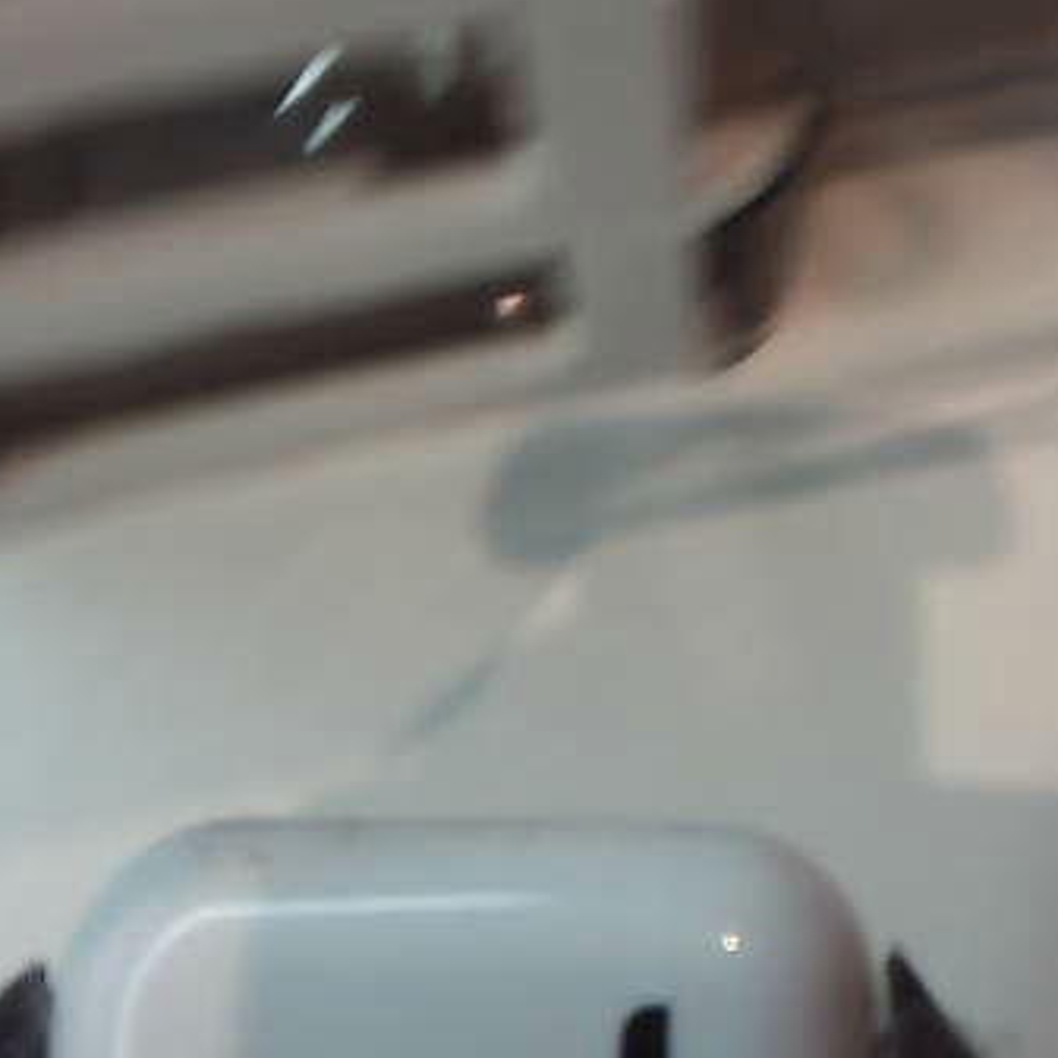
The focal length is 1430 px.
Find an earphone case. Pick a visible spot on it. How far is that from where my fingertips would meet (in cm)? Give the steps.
Where the fingertips would meet: pixel (463, 1030), depth ≈ 9.5 cm
Earphone case: pixel (458, 1024), depth ≈ 8.3 cm
Forward = object depth − fingertip depth = 8.3 − 9.5 = -1.2 cm
Right of the fingertips ≈ 0.1 cm
Down from the fingertips ≈ -0.5 cm
Distance = √(forward² + right² + down²) = √((-1.2)² + 0.1² + (-0.5)²) = 1.3 cm
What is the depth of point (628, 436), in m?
0.244
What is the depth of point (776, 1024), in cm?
8.4
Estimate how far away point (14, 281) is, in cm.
19.3
